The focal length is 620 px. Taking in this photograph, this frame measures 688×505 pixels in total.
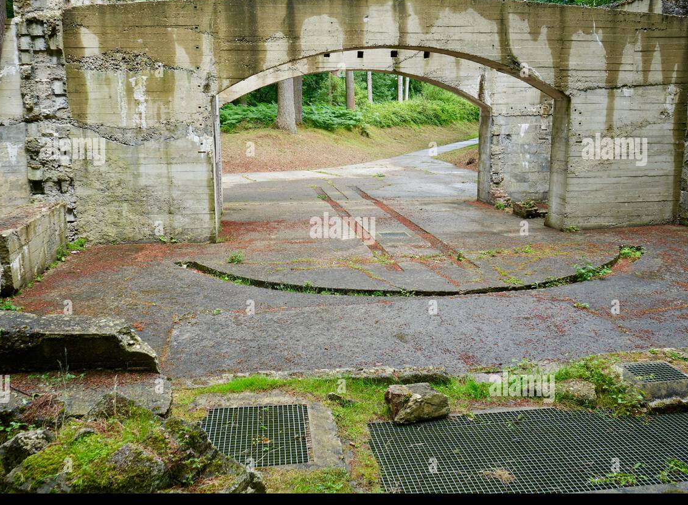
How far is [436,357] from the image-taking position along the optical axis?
6.30m

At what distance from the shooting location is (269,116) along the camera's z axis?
1120 inches

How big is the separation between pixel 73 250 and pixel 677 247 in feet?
33.6

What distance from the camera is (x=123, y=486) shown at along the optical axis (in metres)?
3.07

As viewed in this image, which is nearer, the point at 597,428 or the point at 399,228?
the point at 597,428

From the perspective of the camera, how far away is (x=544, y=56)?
1132 cm

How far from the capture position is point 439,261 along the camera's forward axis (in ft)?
32.6

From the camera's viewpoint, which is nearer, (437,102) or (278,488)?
(278,488)

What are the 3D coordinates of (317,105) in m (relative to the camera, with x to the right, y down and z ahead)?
(-1.35, -7.60, 32.09)

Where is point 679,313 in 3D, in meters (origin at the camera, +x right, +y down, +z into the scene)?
(4.10, 0.74, 7.58)

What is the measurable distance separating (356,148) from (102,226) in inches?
801

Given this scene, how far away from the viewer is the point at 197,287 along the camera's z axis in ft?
28.1

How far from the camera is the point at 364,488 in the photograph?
3.93 m

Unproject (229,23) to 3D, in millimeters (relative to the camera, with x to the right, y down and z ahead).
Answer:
(-1945, -3900, 10571)

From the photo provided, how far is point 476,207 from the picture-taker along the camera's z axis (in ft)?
50.0

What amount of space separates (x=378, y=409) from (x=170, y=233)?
22.8 ft

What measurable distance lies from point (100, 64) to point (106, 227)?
277 centimetres

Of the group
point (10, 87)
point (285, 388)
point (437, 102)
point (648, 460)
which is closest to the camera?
point (648, 460)

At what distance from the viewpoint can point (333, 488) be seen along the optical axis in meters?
3.86

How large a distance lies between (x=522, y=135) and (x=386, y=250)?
258 inches

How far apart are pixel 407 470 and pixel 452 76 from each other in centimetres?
1294
